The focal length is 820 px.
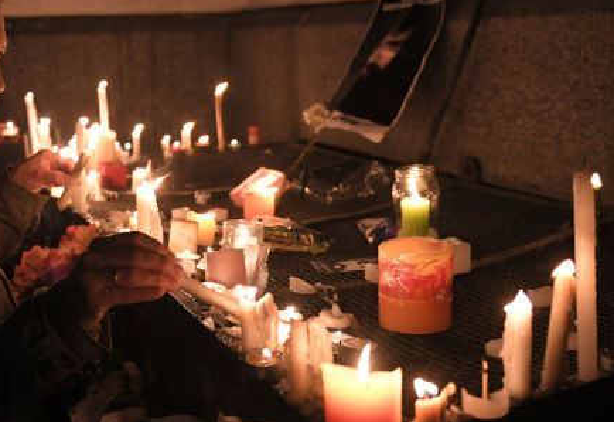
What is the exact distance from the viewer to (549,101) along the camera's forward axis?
3.84m

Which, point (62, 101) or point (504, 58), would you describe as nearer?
point (504, 58)

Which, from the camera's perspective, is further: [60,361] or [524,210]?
[524,210]

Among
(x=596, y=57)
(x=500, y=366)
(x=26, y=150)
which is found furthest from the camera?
(x=26, y=150)

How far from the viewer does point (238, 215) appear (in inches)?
155

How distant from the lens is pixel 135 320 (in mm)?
3236

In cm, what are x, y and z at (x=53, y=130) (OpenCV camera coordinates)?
(-187, -59, 603)

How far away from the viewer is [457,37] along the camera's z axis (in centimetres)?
427

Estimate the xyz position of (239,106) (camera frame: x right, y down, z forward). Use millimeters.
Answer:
(-559, -865, 6784)

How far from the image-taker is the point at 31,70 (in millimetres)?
6270

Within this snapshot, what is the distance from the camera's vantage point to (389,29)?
460 cm

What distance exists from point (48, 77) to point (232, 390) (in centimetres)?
476

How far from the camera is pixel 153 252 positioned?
1.74 meters

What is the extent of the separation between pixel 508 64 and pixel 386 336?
7.04ft

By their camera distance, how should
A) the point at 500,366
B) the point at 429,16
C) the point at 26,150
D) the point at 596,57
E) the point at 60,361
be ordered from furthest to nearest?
the point at 26,150 → the point at 429,16 → the point at 596,57 → the point at 500,366 → the point at 60,361

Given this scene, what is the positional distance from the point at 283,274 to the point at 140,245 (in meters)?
1.26

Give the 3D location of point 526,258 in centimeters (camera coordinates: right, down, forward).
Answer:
(81, 17, 305)

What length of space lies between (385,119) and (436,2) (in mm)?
685

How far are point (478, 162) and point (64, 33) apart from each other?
3626 mm

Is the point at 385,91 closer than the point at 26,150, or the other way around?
the point at 385,91

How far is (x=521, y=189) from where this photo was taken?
161 inches

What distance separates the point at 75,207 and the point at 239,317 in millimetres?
1982

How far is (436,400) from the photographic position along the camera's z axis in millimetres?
1726
